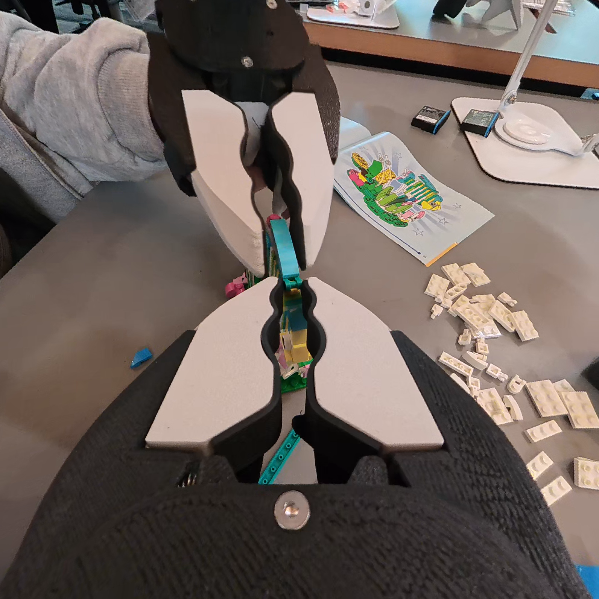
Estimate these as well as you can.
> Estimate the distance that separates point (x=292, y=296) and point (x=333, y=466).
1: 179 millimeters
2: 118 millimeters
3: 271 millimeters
2: 118 millimeters
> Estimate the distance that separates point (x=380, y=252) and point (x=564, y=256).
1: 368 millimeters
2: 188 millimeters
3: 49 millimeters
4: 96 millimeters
2: 188 millimeters
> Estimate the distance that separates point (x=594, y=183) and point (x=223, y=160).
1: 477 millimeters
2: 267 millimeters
1: 477 millimeters
